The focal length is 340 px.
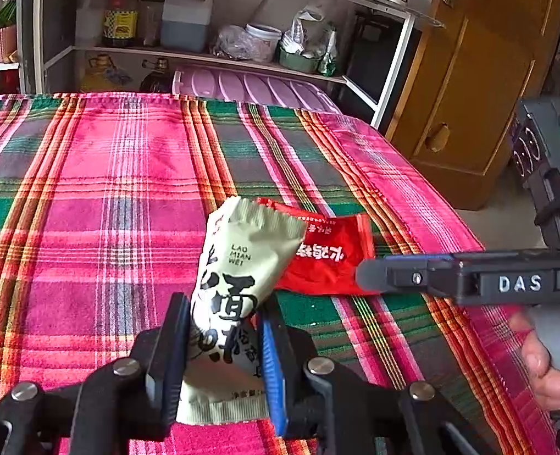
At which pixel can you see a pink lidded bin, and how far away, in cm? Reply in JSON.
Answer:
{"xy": [259, 89], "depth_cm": 102.0}

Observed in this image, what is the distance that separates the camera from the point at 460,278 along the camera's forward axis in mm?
132

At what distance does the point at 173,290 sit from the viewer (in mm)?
180

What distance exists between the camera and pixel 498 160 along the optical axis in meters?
1.352

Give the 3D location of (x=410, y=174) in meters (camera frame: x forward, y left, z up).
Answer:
(0.381, -0.157, 0.061)

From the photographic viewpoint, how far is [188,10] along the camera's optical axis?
2.885 feet

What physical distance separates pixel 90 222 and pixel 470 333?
0.277 metres

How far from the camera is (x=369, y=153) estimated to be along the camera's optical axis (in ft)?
1.297

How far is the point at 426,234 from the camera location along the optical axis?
292 millimetres

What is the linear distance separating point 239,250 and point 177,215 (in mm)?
136

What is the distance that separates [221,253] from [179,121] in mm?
274

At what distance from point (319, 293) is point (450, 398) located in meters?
0.112

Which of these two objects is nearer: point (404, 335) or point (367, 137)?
point (404, 335)

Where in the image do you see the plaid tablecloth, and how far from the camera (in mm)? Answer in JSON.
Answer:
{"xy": [6, 249], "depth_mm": 154}

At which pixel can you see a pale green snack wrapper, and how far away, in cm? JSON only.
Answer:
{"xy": [234, 276], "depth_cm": 9.9}

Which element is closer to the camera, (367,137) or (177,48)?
(367,137)

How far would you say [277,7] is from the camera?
107.3 centimetres

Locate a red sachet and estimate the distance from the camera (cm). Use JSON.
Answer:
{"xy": [327, 257], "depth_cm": 22.6}

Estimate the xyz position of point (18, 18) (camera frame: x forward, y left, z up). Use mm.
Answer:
(516, 607, 513)

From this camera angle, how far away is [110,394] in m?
0.059

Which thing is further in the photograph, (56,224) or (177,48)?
(177,48)

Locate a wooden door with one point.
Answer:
(489, 29)
